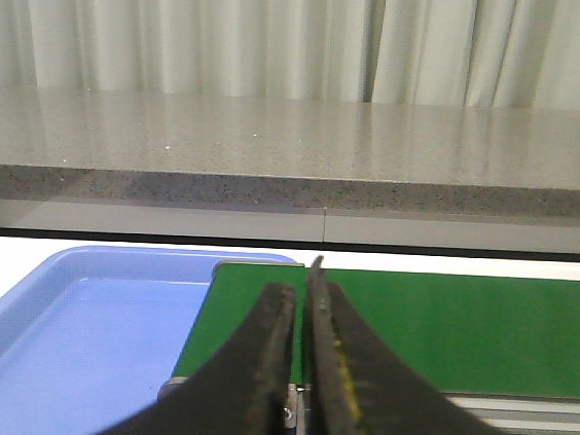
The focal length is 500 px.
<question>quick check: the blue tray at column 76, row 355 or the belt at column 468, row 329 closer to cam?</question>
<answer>the belt</answer>
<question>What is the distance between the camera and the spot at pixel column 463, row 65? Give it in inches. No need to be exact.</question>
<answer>approx. 45 inches</answer>
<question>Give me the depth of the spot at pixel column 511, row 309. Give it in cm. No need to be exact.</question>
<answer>approx. 39 centimetres</answer>
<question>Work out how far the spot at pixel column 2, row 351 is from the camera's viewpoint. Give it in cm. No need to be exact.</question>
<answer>approx. 43 centimetres</answer>
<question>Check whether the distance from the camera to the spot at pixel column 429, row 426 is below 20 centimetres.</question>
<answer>yes</answer>
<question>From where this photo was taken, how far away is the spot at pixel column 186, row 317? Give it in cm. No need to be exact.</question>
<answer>approx. 49 centimetres</answer>
